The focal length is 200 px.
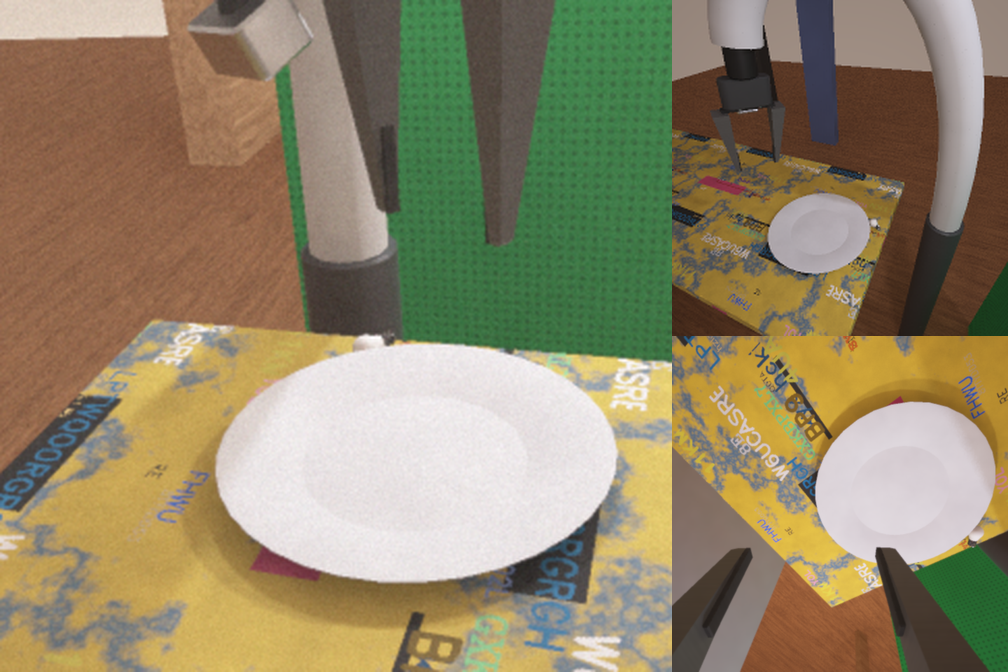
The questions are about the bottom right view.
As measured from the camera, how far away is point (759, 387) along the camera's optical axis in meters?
0.258

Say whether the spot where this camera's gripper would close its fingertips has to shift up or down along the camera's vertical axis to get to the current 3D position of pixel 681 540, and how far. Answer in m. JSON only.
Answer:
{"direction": "down", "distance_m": 0.068}

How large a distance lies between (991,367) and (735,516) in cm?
73.9

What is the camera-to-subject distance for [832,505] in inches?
12.34

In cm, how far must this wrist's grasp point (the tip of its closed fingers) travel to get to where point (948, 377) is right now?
27.0

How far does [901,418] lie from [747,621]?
60.8 centimetres

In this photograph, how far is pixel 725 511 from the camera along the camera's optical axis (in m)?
0.667

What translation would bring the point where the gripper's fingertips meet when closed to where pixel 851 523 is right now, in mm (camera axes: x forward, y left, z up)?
(224, -33, -6)

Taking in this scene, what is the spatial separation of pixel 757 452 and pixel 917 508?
10.21 inches

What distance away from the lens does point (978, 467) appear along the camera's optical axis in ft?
0.919

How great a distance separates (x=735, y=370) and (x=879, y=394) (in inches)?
7.29

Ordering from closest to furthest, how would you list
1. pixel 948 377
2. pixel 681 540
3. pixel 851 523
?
1. pixel 948 377
2. pixel 851 523
3. pixel 681 540

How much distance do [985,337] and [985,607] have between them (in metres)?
0.652

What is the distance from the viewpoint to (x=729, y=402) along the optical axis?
0.266 metres

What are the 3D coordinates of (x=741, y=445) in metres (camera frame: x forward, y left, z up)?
(0.290, 0.146, 0.088)

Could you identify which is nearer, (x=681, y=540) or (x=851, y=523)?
(x=851, y=523)

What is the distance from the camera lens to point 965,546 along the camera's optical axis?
13.79 inches

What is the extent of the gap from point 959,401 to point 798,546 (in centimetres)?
32.5

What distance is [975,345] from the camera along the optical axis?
9.24 inches

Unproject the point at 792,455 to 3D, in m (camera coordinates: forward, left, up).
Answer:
(0.294, 0.072, 0.072)

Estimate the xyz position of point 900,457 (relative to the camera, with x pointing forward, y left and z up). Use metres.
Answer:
(0.286, -0.085, 0.066)

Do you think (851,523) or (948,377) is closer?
(948,377)

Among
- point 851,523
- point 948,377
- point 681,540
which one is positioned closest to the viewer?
point 948,377

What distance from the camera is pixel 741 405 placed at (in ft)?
0.876

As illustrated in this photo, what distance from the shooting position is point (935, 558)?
1.192 ft
